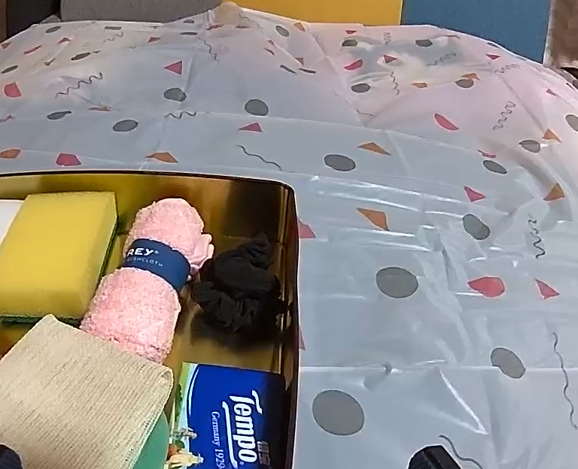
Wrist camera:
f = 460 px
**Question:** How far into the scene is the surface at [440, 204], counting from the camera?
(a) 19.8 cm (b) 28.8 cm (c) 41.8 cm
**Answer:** c

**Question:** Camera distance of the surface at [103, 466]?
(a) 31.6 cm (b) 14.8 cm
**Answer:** b

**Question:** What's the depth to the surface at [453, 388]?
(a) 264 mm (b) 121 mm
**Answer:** a

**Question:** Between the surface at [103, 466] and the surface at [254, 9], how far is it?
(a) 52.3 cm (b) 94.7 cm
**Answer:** b

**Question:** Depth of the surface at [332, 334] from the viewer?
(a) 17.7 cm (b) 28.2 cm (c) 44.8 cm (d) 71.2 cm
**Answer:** b

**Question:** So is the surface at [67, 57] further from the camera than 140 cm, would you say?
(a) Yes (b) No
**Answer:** b

